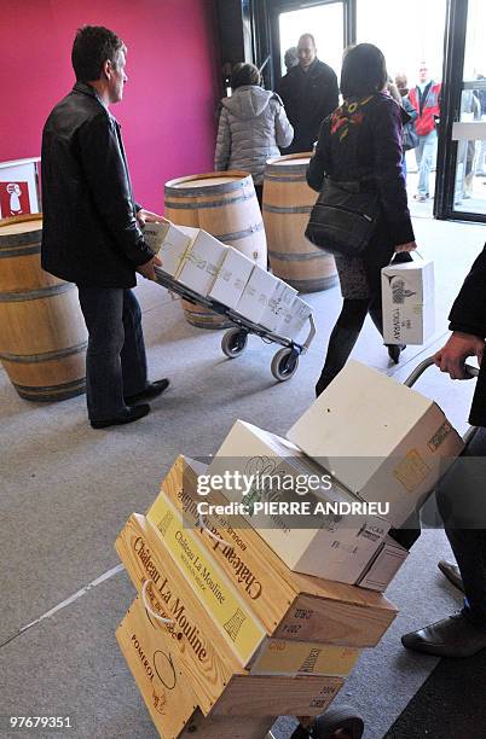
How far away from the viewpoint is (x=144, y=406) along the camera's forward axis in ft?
10.2

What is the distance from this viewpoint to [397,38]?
6.23 m

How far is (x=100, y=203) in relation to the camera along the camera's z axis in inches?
97.7

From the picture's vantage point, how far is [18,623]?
190 cm

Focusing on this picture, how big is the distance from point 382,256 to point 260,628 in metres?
1.93

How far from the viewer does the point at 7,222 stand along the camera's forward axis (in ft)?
10.6

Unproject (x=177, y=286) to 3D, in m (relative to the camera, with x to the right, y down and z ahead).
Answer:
(-0.32, -0.40, 2.88)

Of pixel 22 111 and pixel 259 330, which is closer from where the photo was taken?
pixel 259 330

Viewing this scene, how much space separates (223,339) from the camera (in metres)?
3.63

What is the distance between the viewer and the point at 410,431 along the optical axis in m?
1.20

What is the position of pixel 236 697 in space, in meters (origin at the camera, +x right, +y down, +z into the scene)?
(-0.01, 0.61, 1.10)

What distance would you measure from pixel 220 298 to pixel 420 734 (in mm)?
1978

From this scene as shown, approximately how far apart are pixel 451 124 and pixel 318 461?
5.40 meters

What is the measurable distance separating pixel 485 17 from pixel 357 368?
5.28m

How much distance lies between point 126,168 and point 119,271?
44 centimetres

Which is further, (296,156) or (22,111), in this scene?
(22,111)

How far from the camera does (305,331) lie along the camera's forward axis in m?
3.94

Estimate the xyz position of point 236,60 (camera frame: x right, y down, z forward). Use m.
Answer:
(-0.07, -3.45, 6.67)

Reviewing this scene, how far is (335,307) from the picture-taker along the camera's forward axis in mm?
4246

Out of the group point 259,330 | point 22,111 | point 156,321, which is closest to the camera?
point 259,330

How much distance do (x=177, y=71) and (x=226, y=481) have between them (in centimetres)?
623

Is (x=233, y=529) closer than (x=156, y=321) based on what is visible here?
Yes

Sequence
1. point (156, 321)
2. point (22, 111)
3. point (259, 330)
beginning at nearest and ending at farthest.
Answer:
1. point (259, 330)
2. point (156, 321)
3. point (22, 111)
